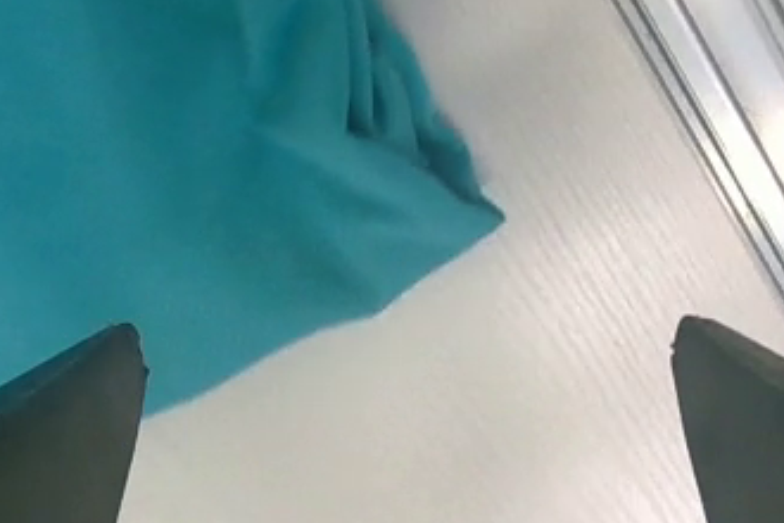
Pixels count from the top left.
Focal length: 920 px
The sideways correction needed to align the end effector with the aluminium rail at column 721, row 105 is 8.8 centimeters right.
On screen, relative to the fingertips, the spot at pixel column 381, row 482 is lower.
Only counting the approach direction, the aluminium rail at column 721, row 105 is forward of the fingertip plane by 11.4 centimeters.
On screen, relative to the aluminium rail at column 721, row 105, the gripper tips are lower.
